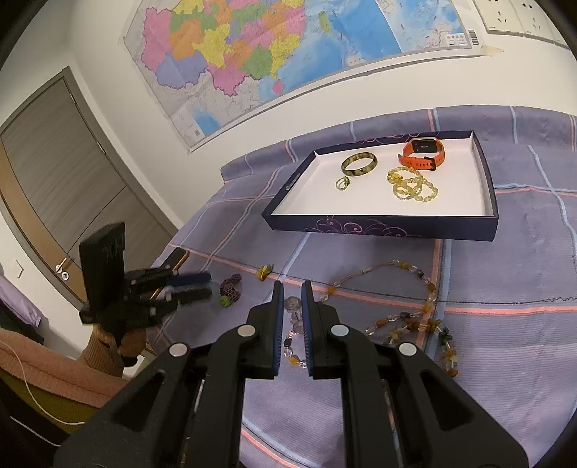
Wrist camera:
The distance from the camera to the map at pixel <252, 54> is 14.7 inches.
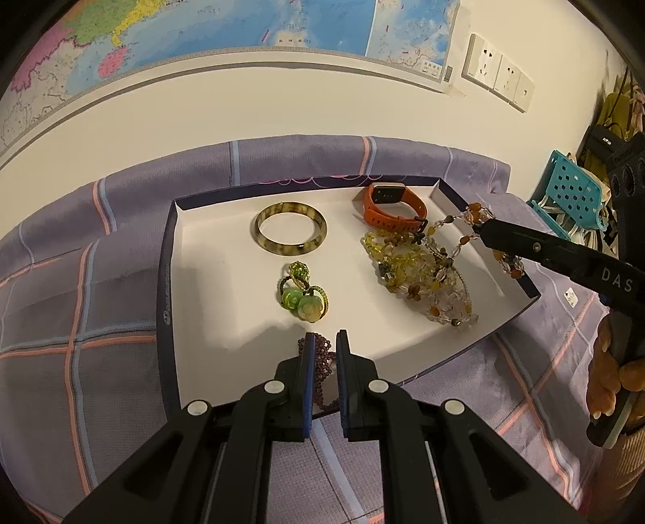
The distance from the camera to the white tray at pixel <225, 321> is 6.0 inches.
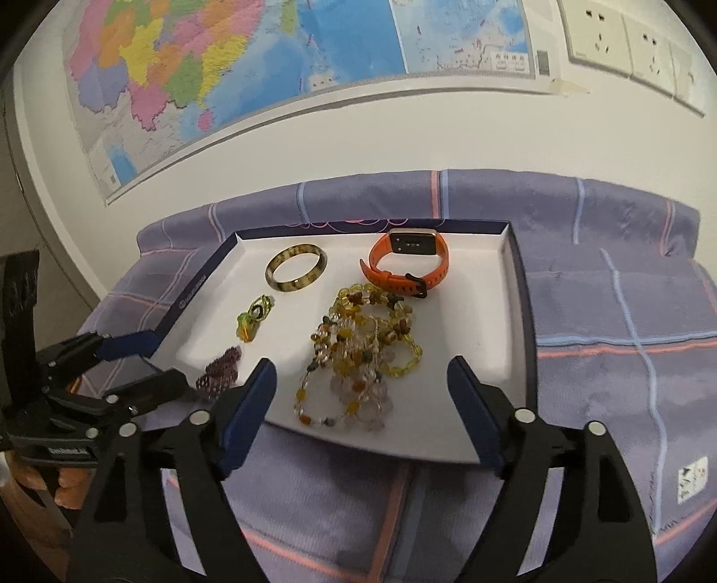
The distance from the camera to the tray at pixel <522, 314> is 6.0 inches.
